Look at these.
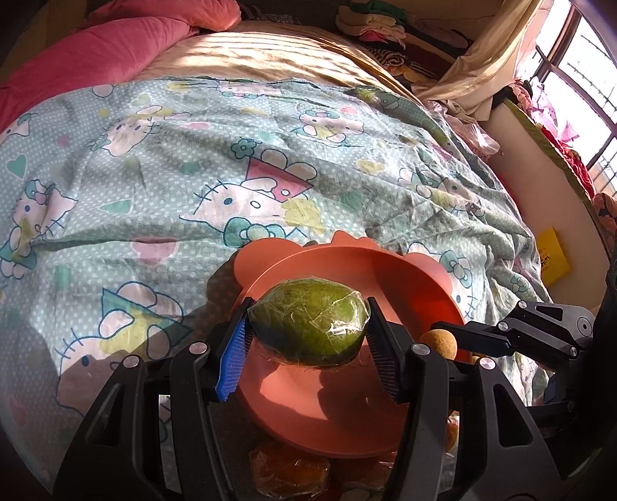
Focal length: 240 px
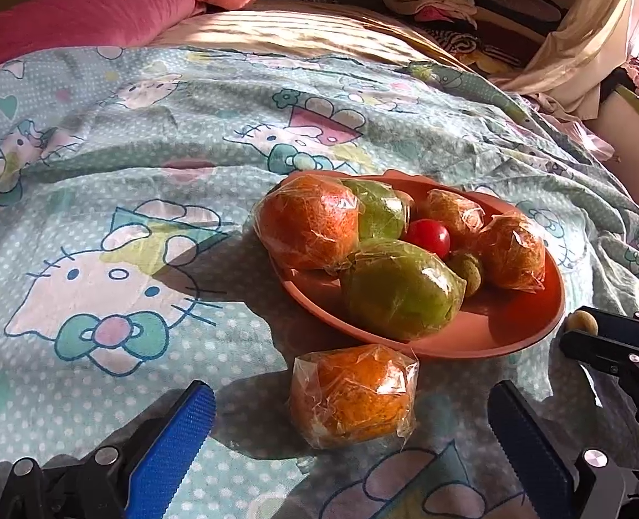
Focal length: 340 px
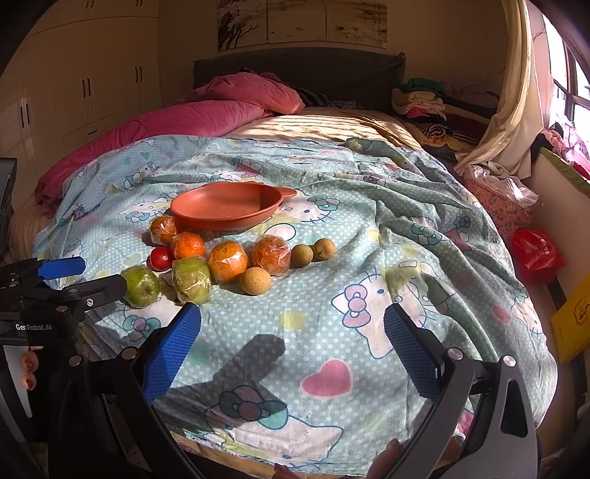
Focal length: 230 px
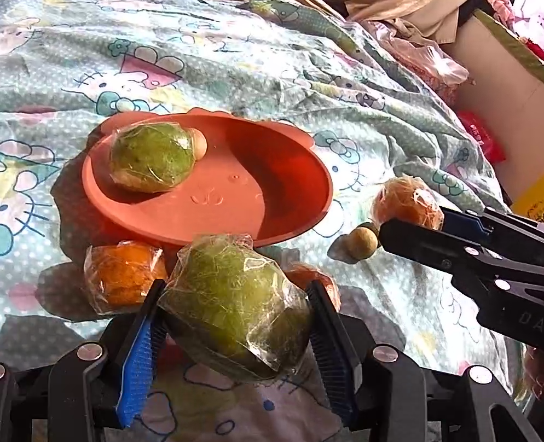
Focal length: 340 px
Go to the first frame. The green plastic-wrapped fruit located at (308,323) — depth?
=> 8.9 cm
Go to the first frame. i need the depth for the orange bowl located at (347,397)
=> 12.3 cm
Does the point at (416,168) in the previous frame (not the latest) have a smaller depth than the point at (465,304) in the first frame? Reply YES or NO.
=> NO
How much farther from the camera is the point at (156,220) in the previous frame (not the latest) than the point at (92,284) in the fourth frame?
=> 10.4 cm
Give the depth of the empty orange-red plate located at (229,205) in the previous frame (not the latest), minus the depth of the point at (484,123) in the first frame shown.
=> -86.5 cm
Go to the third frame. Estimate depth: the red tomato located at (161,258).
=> 22.5 cm
